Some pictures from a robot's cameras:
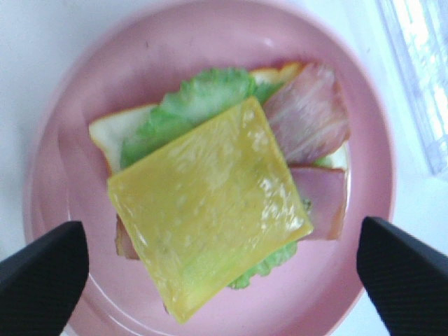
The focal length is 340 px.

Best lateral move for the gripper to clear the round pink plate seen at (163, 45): right.
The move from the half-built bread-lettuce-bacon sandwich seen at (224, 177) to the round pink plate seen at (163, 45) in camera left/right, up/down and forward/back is 3 cm left, 7 cm up and 1 cm forward.
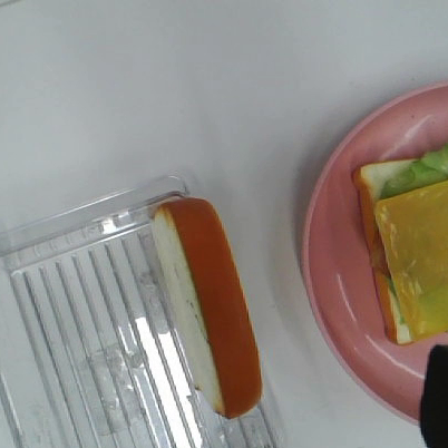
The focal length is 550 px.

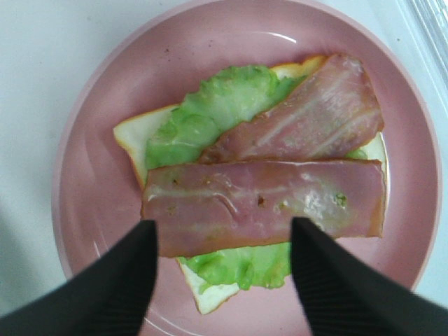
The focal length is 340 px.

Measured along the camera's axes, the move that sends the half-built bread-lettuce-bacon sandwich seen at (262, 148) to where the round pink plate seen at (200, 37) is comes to 3 cm left, 6 cm up and 1 cm forward.
